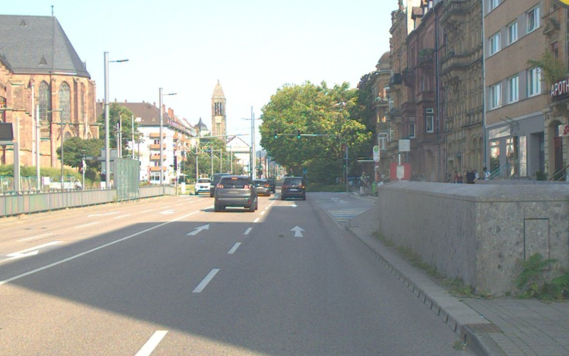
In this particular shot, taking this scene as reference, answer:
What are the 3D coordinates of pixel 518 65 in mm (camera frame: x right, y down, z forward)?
(13670, -6271, 46806)

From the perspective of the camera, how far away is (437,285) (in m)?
10.9

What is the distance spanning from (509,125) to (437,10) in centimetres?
2444

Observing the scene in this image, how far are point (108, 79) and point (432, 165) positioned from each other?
35.9 m

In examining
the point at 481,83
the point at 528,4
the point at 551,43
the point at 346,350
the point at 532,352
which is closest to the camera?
the point at 532,352

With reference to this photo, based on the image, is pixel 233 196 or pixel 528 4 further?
pixel 528 4

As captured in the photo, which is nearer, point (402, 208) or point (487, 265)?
point (487, 265)

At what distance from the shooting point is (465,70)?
6038 cm

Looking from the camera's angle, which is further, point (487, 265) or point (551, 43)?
point (551, 43)

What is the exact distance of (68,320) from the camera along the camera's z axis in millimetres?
8945

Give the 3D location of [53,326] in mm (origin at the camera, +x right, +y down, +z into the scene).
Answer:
(-2455, 1508, 8759)

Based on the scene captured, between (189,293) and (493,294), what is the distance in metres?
4.08

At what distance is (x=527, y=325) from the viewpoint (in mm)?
7875

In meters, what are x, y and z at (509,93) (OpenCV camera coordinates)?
(14.01, -5.03, 49.94)

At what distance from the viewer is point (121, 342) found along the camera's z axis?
7851 millimetres

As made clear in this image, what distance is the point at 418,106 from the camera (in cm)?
7496

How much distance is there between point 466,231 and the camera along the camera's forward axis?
10.7m

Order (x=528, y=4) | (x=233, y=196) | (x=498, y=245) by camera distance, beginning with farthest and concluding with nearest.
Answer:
(x=528, y=4) → (x=233, y=196) → (x=498, y=245)

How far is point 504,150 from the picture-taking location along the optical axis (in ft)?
167

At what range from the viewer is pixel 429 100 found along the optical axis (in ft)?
240

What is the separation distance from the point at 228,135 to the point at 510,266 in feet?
230

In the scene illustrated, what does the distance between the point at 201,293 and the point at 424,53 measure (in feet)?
213

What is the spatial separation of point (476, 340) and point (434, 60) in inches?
2638
